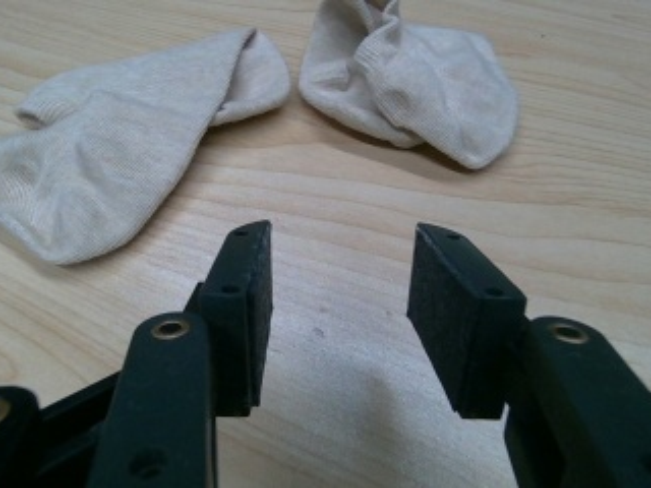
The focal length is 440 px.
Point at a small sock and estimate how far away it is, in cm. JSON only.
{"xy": [403, 80], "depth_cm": 16.3}
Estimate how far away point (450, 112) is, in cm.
16.6
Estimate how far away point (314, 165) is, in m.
0.173
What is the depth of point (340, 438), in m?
0.114
